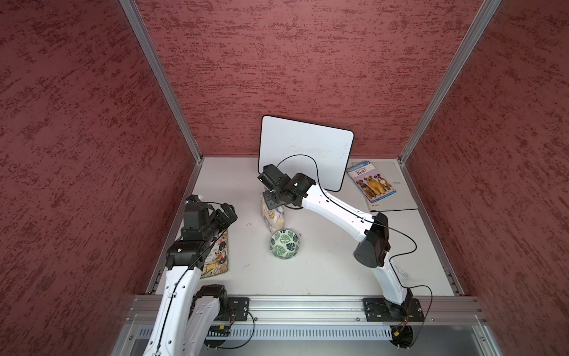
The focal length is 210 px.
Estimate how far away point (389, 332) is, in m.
0.72
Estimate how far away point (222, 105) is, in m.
1.02
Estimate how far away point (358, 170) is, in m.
1.14
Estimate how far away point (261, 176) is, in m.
0.63
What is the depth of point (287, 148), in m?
0.99
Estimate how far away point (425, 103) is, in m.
1.01
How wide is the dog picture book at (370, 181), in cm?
13.3
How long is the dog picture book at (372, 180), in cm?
21.4
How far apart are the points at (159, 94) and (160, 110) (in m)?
0.07
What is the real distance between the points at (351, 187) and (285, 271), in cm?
52.5
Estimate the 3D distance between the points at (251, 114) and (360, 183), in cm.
65.0
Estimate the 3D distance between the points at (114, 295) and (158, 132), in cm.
60.5
